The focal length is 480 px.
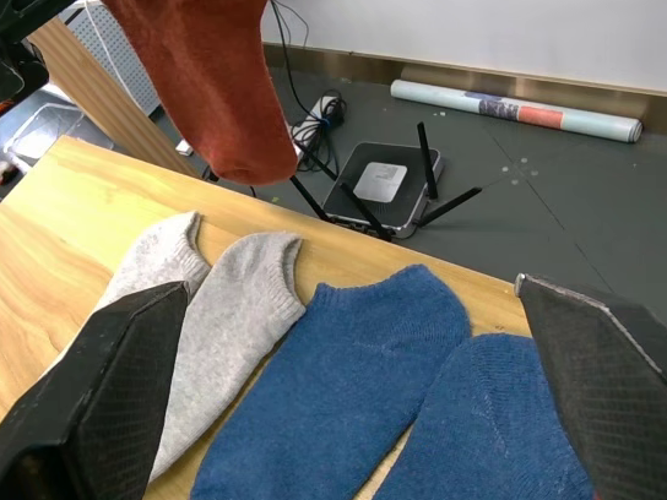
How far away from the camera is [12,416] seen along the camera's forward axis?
6.0cm

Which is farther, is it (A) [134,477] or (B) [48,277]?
(B) [48,277]

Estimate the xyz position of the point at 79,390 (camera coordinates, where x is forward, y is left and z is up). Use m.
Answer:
(0.062, 0.034, -0.019)

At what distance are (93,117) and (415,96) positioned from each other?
37.53 inches

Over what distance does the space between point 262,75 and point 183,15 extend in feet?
0.206

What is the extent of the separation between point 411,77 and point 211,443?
1.203 m

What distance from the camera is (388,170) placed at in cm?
114.0

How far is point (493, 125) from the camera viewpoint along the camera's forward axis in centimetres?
116.2

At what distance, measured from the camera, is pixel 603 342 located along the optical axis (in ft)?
0.248

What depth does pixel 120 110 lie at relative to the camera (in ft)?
1.712

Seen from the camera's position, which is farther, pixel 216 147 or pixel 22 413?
pixel 216 147

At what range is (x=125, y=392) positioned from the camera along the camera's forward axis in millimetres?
70

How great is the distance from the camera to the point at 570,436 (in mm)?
88

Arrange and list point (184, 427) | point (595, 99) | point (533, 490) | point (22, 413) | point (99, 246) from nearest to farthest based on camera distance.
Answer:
point (22, 413) < point (533, 490) < point (184, 427) < point (99, 246) < point (595, 99)

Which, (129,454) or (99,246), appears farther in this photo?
(99,246)

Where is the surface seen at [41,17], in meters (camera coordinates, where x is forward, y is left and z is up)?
(0.170, 0.109, 0.086)

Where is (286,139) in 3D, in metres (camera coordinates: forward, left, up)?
(0.332, 0.033, 0.077)

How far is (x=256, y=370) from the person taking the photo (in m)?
0.307

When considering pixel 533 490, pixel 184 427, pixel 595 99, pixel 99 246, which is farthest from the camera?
pixel 595 99

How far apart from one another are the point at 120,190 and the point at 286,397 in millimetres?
296

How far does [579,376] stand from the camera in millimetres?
83

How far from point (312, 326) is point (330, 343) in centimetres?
1.9

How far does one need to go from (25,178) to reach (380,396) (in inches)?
20.81
